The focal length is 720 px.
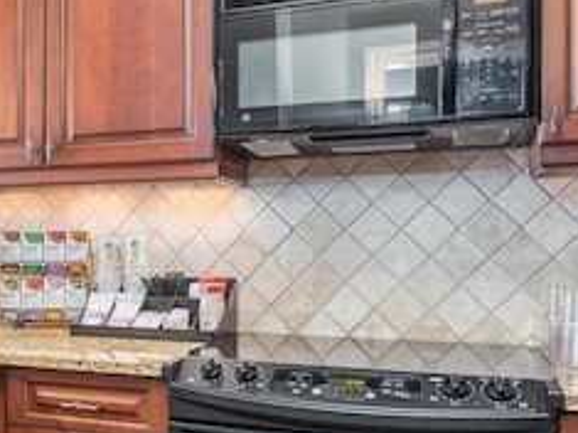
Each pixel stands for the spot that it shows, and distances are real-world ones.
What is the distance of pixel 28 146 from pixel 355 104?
0.99m

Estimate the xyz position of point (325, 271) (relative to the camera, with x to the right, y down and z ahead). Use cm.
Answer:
(10, 17, 226)

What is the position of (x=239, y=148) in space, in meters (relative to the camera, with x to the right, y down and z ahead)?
(-0.15, -0.20, 2.12)

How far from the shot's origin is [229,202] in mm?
2328

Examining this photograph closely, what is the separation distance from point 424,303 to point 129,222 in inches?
37.9

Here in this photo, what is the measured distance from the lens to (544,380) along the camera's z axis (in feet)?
5.46

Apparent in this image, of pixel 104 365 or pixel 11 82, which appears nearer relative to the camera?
pixel 104 365

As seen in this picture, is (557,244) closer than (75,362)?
No

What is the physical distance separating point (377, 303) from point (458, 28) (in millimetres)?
819

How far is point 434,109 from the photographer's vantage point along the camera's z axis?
1.83m

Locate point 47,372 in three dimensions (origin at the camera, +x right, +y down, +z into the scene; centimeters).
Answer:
(-62, 41, 177)

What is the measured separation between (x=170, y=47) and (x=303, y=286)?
824 mm

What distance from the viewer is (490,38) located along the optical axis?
1.81m

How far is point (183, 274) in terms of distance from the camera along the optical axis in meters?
2.27

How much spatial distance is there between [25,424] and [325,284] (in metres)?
0.98

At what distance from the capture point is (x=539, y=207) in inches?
85.8

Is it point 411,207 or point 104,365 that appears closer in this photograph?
point 104,365

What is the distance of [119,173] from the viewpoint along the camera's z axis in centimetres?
207

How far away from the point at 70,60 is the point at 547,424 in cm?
156

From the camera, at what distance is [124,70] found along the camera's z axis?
2.07 m

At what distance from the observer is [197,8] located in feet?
6.64
